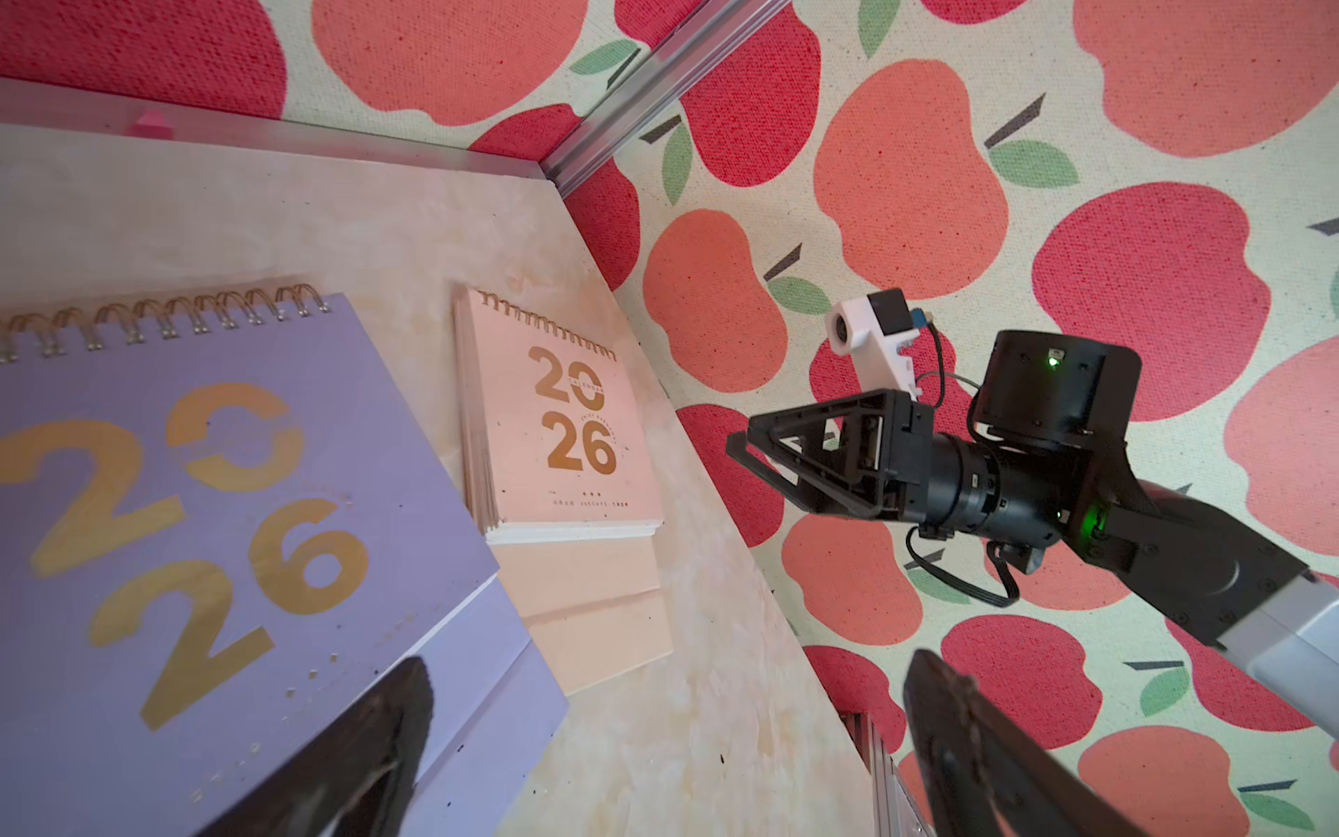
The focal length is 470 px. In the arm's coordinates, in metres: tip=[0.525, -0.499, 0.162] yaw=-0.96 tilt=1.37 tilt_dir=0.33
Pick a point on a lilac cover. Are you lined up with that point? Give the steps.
Lilac cover: at (244, 727)
Spot straight below the gripper: (326, 758)
Gap right in the picture ≈ -0.029 m
Gap up in the picture ≈ 0.002 m
Picture right, in the arm's axes = (cos(yaw), sin(yaw)) = (cos(-0.96), sin(-0.96)) = (0.574, -0.819)
Picture up, in the arm's axes = (-sin(yaw), cos(yaw)) = (0.819, 0.574)
Move = gap right × picture right + gap up × picture up = -0.029 × (0.574, -0.819) + 0.002 × (0.819, 0.574) = (-0.015, 0.025) m
Goal = tip + move = (0.525, -0.499) + (-0.015, 0.025) = (0.510, -0.474) m
Length of the move = √((-0.015)² + 0.025²) = 0.029 m
Lined up (within 0.02 m)? 0.029 ≥ 0.02, so no
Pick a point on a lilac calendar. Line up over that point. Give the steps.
Lilac calendar: at (244, 547)
Spot straight below the gripper: (326, 758)
Gap right in the picture ≈ -0.053 m
Gap up in the picture ≈ 0.044 m
Picture right, in the arm's axes = (cos(yaw), sin(yaw)) = (cos(-0.96), sin(-0.96)) = (0.574, -0.819)
Picture up, in the arm's axes = (-sin(yaw), cos(yaw)) = (0.819, 0.574)
Move = gap right × picture right + gap up × picture up = -0.053 × (0.574, -0.819) + 0.044 × (0.819, 0.574) = (0.006, 0.069) m
Goal = tip + move = (0.525, -0.499) + (0.006, 0.069) = (0.531, -0.430) m
Length of the move = √(0.006² + 0.069²) = 0.069 m
Lined up before the move (within 0.02 m)? 0.069 ≥ 0.02, so no
